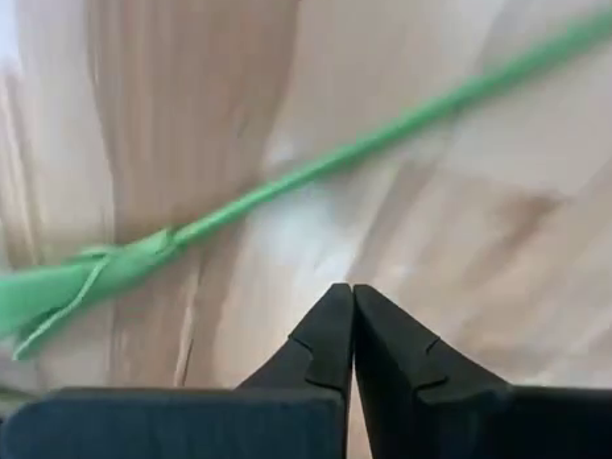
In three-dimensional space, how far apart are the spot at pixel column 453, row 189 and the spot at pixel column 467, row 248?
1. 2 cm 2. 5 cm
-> 1
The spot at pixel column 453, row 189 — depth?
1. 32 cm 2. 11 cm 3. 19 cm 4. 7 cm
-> 2
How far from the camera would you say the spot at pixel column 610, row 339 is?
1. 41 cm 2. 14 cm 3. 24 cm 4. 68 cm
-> 2
